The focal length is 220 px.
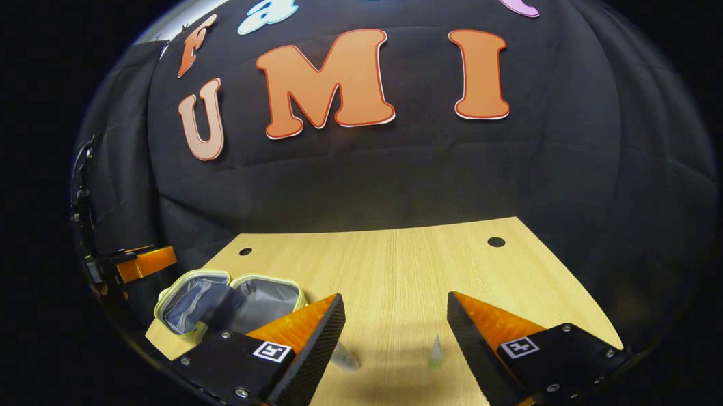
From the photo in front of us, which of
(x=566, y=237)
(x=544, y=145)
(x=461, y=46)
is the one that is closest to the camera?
(x=461, y=46)

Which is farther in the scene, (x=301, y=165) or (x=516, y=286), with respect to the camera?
(x=301, y=165)

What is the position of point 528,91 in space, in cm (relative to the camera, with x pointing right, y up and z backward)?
(44.4, 35.5, -39.0)

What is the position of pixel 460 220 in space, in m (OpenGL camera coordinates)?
(0.323, -0.065, -0.661)

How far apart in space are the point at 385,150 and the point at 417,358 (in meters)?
0.542

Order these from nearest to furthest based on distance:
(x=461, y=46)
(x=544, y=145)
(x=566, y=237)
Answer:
1. (x=461, y=46)
2. (x=544, y=145)
3. (x=566, y=237)

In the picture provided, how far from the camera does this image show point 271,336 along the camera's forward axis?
0.297 ft

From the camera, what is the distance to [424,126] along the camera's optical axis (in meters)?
0.506

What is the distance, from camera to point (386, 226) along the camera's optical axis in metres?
0.706

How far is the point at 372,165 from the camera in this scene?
58.8cm

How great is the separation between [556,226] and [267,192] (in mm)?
1077

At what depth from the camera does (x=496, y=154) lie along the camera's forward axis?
517 mm

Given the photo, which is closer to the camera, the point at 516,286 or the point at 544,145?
the point at 516,286

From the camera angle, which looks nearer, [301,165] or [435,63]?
[435,63]

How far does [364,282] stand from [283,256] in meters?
0.299

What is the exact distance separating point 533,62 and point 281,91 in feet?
2.312

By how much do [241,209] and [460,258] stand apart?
29.54 inches

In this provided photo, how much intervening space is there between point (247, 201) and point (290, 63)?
526 mm

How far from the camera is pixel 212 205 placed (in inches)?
28.90

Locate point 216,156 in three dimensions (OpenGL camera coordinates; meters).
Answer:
(-0.495, 0.172, -0.606)

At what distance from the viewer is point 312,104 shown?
0.501 m

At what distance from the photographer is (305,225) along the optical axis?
0.742m

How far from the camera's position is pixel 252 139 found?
57.3cm
